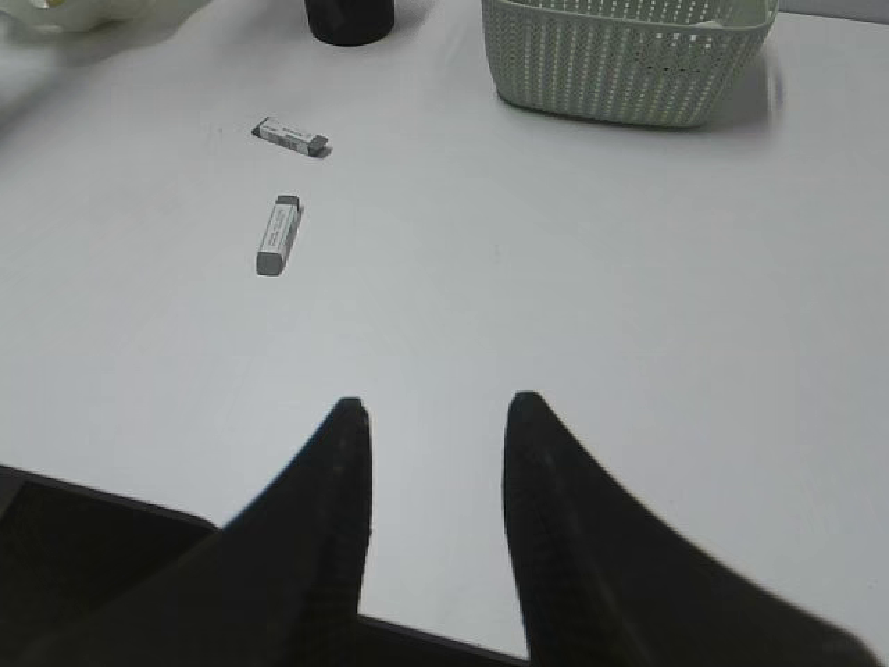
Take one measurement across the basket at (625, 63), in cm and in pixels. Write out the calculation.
Real span ≈ 17.8 cm
Edges: (489, 63), (748, 63)
Apparent span = 748 - 489 = 259 px
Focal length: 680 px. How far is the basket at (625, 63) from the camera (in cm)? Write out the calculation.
Depth = focal length · real span / apparent span = 680 · 17.8 / 259 = 46.7 cm
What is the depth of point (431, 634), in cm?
30.4
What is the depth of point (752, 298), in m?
0.411
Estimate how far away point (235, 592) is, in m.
0.066
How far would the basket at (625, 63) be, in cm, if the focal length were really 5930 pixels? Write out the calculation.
Depth = focal length · real span / apparent span = 5930 · 17.8 / 259 = 407.5 cm
